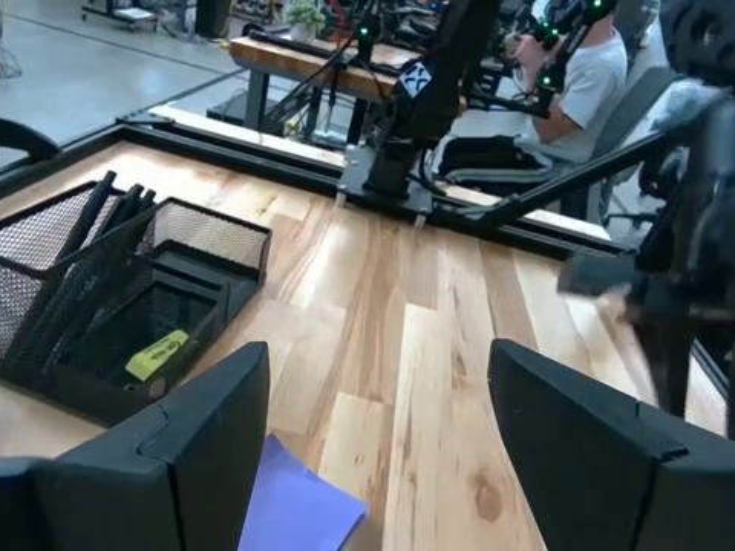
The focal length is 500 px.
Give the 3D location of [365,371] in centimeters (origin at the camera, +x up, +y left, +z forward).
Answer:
(-7.6, 0.2, 39.7)

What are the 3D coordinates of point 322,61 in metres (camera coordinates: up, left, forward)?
(0.689, 0.147, 1.595)

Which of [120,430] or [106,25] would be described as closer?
[120,430]

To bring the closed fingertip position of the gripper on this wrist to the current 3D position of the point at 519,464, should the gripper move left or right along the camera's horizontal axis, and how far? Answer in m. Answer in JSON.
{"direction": "right", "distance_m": 0.024}

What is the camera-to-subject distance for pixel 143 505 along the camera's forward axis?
0.164 feet

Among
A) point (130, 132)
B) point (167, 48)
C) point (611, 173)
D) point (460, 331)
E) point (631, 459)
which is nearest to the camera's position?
point (631, 459)

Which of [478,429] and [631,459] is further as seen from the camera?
[478,429]

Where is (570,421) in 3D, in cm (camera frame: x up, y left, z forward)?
(-2.2, -3.1, 7.7)

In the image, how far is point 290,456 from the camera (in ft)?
1.023

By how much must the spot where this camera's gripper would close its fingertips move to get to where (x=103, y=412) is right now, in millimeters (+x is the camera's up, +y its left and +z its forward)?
(-64, 166, 183)

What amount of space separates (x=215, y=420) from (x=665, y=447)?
0.195ft

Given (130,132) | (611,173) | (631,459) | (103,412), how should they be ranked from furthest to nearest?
(130,132) → (611,173) → (103,412) → (631,459)

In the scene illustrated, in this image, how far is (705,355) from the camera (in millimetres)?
547

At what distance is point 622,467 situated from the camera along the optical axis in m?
0.066

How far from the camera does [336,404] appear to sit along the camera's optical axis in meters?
0.360

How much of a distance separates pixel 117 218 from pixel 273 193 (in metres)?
0.331

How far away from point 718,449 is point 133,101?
3.769 m

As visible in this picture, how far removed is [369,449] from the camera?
0.334 m

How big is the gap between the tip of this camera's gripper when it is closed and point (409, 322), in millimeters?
361

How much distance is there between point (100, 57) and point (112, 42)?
0.584 metres

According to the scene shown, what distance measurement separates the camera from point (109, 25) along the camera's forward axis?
4.930m

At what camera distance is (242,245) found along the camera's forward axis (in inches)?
17.70

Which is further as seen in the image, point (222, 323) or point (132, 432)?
point (222, 323)

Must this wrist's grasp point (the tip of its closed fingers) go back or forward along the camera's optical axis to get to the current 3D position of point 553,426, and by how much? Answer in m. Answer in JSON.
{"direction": "back", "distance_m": 0.028}

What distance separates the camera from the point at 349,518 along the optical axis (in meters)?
0.285

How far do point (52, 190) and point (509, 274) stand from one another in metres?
0.516

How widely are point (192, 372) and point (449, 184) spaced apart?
1.672ft
